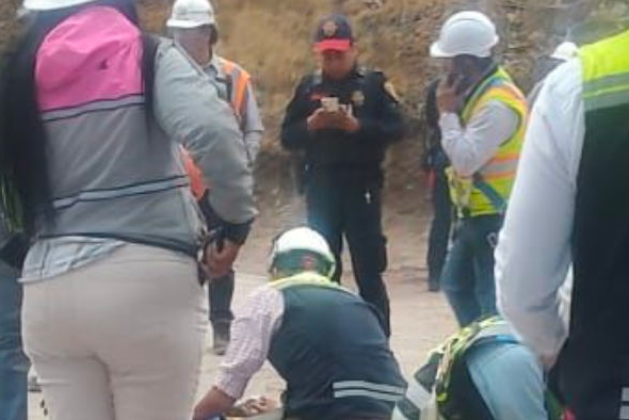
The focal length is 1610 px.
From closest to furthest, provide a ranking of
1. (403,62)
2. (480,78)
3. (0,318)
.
(0,318) < (480,78) < (403,62)

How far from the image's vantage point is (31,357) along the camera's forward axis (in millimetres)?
4443

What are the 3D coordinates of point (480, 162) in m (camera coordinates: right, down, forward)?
(0.78, -0.22, 7.59)

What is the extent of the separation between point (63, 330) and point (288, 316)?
1652mm

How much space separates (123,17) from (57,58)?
0.23m

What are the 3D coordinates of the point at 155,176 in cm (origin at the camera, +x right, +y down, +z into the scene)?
(-42, -9, 431)

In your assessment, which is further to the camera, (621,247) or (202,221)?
(202,221)

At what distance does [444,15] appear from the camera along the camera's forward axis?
52.8 feet

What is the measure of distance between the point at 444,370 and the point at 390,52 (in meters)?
11.2

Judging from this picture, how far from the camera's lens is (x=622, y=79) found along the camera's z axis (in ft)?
8.75

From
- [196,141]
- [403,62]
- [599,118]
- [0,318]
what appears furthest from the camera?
[403,62]

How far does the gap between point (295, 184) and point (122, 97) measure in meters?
11.0

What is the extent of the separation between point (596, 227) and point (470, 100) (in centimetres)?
509

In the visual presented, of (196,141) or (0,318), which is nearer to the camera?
(196,141)

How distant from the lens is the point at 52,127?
4.28 meters

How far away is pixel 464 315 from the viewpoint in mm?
7945

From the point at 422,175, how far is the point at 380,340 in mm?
9220

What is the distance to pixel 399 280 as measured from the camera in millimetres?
12783

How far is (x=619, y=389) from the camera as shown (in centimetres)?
274

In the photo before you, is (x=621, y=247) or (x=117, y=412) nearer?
(x=621, y=247)

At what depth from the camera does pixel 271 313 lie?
580 cm

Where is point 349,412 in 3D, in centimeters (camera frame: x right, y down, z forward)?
(12, 72, 575)

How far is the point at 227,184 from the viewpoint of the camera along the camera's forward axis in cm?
431
